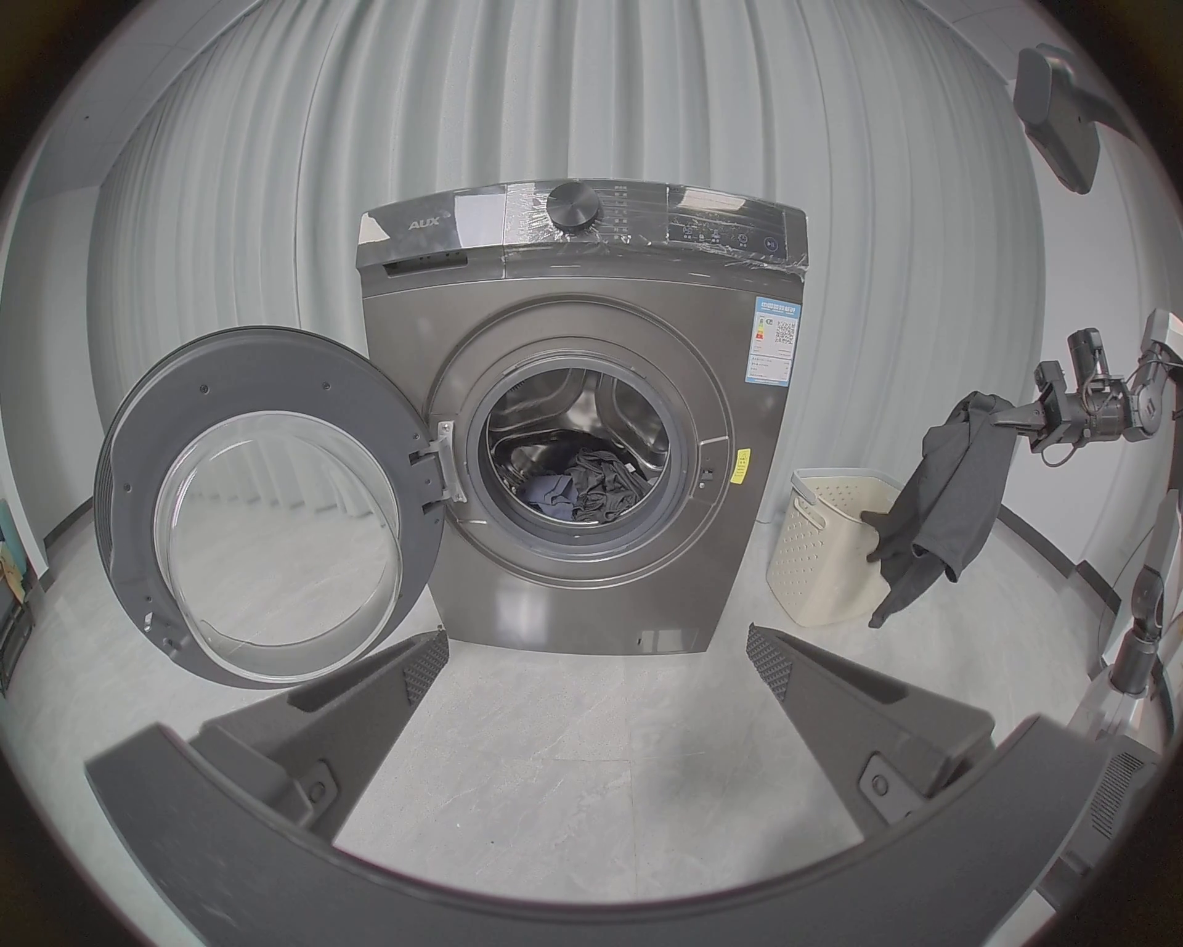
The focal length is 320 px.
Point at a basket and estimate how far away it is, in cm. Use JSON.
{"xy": [823, 580], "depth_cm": 61.7}
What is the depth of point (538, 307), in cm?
36.1
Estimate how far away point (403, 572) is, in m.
0.408
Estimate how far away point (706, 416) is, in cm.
41.5
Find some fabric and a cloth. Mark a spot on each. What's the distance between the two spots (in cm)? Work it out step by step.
Fabric: pixel (552, 494), depth ≈ 62.5 cm
Cloth: pixel (610, 488), depth ≈ 66.4 cm
Gap across the image ≈ 11.6 cm
Depth gap = 66.4 − 62.5 = 3.9 cm
Straight-line distance = √(gap across the image² + depth gap²) = √(11.6² + 3.9²) = 12.2 cm
